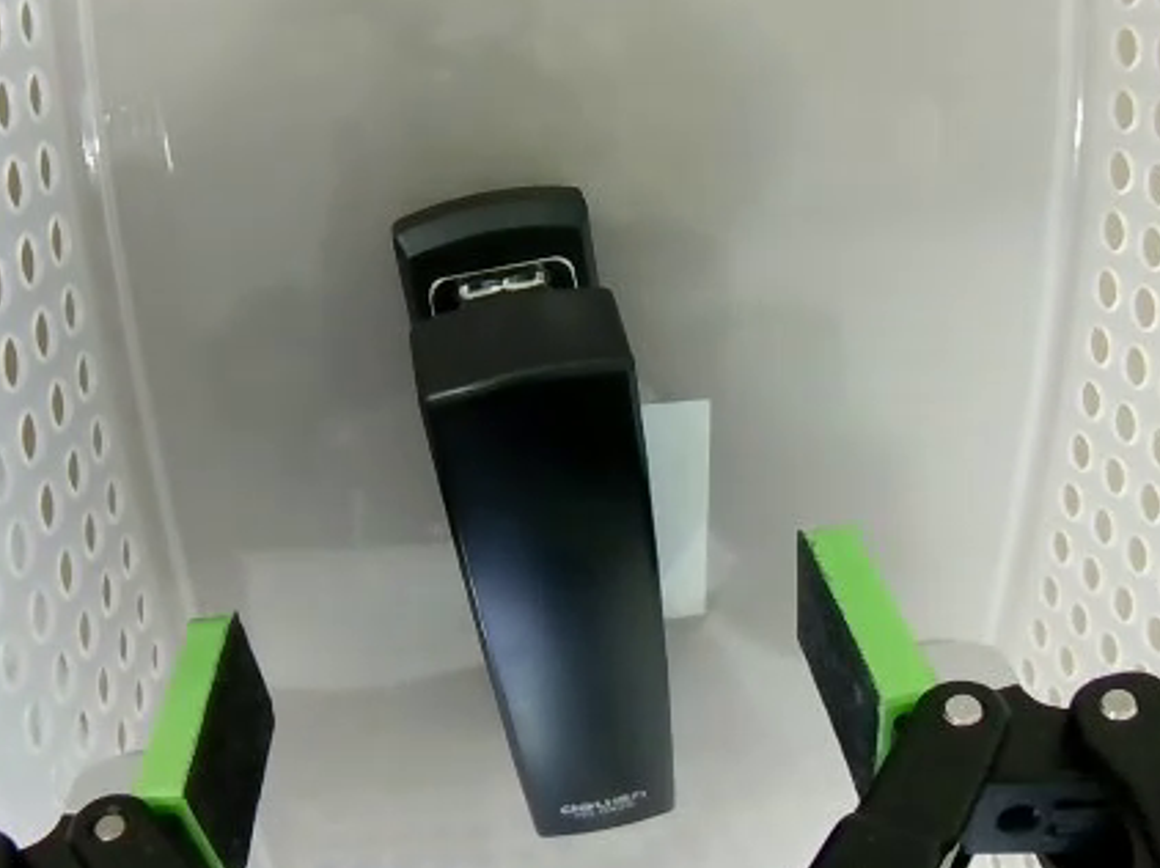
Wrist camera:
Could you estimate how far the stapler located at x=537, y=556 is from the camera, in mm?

It's about 144 mm away.

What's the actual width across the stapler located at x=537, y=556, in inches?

1.2 in or so.

